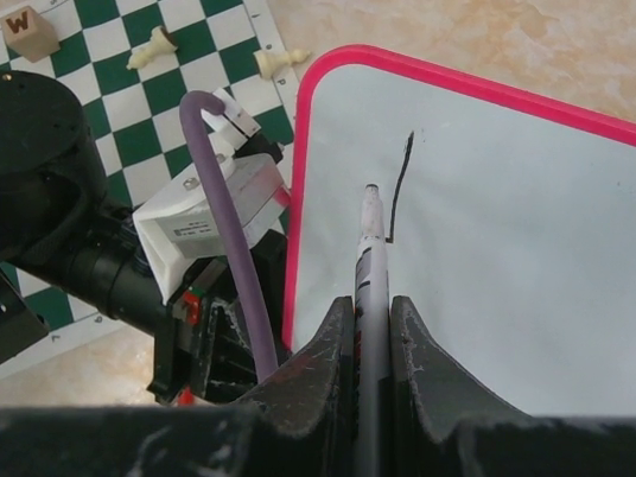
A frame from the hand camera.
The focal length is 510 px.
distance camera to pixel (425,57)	43.1 centimetres
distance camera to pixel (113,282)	26.5 centimetres
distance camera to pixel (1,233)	24.6 centimetres
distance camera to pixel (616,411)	20.5 centimetres
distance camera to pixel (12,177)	22.2 centimetres
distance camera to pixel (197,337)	25.5 centimetres
